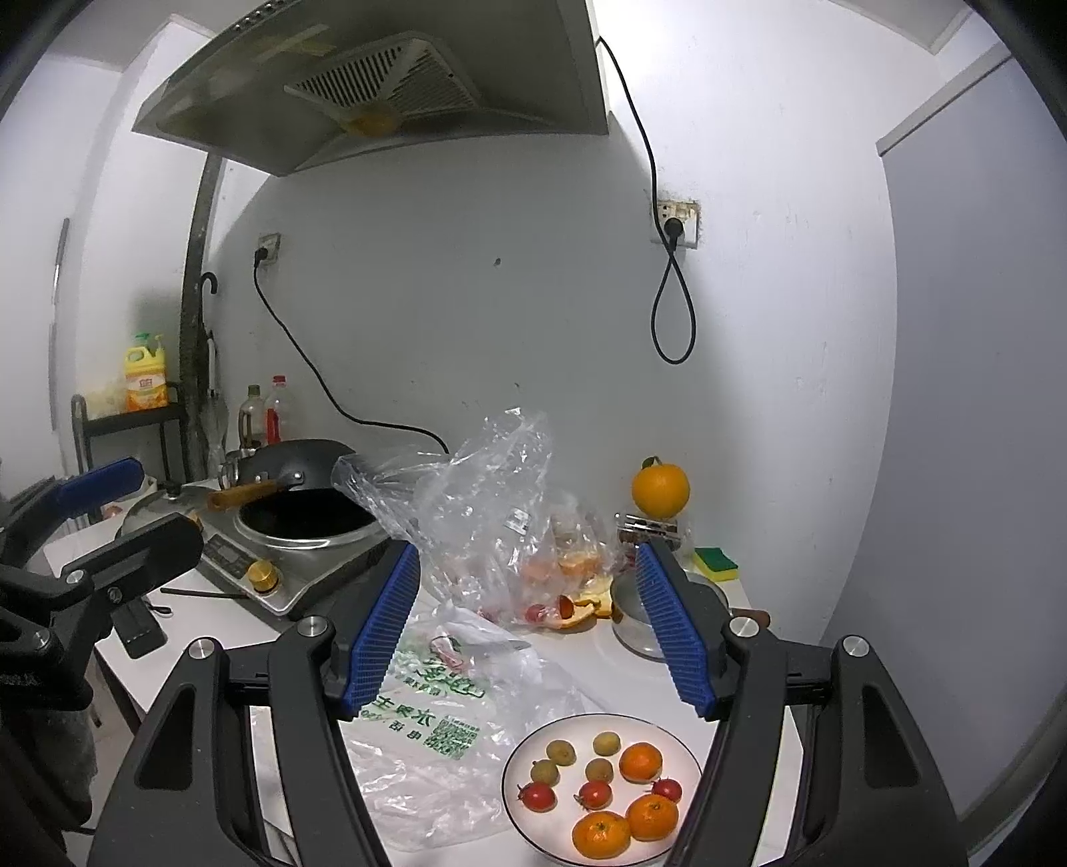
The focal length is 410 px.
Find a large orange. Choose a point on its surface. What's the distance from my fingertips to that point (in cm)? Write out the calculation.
Where the fingertips would meet: at (530, 549), depth ≈ 12.9 cm
Large orange: at (661, 485), depth ≈ 60.9 cm
Forward = object depth - fingertip depth = 60.9 - 12.9 = 48.0 cm
Right of the fingertips ≈ 20.7 cm
Down from the fingertips ≈ 4.0 cm
Straight-line distance = sqrt(forward^2 + right^2 + down^2) = sqrt(48.0^2 + 20.7^2 + 4.0^2) = 52.4 cm
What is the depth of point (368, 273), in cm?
80.5
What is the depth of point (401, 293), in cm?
79.4
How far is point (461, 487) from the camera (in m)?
0.505
